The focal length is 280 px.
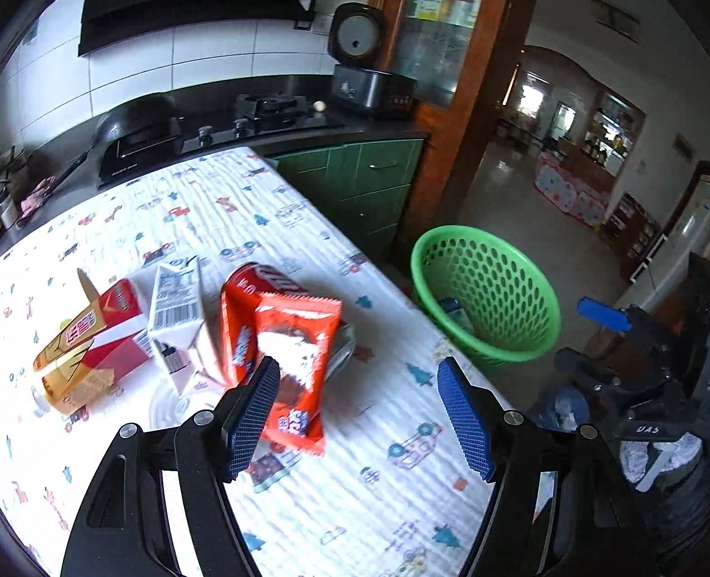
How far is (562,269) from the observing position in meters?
1.92

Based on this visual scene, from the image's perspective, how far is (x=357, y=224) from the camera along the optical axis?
109.5 cm

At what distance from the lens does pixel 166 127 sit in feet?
1.86

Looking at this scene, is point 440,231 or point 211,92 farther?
point 211,92

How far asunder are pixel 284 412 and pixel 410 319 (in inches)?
7.04

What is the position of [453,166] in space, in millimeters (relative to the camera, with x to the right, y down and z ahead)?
(395, -489, 1008)

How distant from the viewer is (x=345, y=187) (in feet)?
2.98

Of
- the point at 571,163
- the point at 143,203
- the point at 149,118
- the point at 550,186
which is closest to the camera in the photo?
the point at 143,203

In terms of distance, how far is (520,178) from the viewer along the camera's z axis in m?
3.23

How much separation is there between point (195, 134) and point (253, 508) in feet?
2.83

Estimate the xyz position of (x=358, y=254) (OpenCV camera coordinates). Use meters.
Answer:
(0.005, -0.043, 0.356)

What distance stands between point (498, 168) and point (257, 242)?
3963 millimetres

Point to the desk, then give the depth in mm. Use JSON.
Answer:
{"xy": [311, 519], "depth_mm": 155}

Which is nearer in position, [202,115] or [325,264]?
[325,264]

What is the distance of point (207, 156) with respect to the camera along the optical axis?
0.50 meters

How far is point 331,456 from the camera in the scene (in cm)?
19.3

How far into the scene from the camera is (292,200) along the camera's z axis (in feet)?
1.37

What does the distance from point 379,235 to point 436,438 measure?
109.8 centimetres

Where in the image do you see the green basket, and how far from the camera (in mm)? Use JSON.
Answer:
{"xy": [517, 341], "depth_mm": 448}
